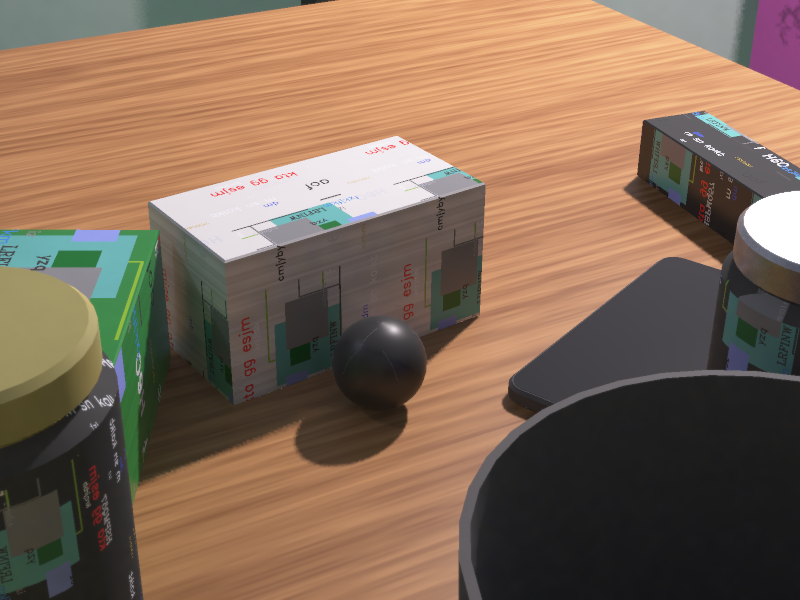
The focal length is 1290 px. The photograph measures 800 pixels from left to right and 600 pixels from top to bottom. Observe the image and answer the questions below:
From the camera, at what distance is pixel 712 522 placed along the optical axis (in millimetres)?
423

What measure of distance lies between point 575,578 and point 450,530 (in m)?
0.07

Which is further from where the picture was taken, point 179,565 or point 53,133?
point 53,133

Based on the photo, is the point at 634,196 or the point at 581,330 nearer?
the point at 581,330

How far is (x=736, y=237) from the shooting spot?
0.45 metres

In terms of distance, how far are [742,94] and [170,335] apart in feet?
1.56

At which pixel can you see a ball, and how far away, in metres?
[379, 363], 0.522 metres

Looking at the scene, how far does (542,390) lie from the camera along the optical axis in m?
0.55

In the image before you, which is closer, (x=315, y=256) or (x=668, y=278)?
(x=315, y=256)

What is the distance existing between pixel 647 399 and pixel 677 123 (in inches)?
14.77

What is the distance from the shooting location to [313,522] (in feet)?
1.58

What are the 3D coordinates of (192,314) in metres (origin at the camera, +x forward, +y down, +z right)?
(0.556, 0.006, -0.089)

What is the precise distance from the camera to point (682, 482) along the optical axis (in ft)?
1.36

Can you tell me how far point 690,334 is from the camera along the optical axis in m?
0.59

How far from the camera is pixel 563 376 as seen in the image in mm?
556

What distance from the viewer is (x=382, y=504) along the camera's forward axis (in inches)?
19.36

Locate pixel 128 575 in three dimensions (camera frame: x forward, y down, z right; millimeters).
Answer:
(346, 74, -73)

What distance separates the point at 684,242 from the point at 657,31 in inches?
14.36
